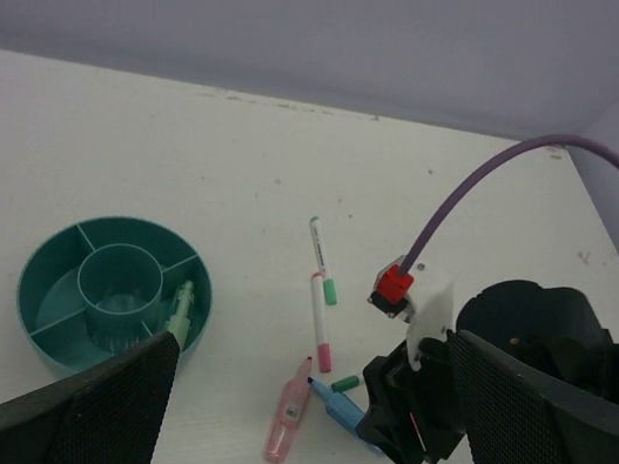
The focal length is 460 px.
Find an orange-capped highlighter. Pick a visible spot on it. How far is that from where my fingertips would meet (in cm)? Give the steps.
Where the fingertips would meet: at (308, 361), depth ≈ 14.8 cm
Orange-capped highlighter: at (296, 392), depth ≈ 47.9 cm
Forward = object depth − fingertip depth = 47.9 − 14.8 = 33.1 cm
Right of the fingertips ≈ -3.1 cm
Down from the fingertips ≈ 8.8 cm
Straight-line distance = √(forward² + right² + down²) = √(33.1² + (-3.1)² + 8.8²) = 34.4 cm
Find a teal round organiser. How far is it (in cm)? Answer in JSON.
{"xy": [100, 284], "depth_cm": 39.5}
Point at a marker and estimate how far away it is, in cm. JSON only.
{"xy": [330, 290], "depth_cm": 55.8}
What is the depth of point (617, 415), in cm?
8.1
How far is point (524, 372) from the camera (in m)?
0.11
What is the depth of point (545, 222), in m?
0.79
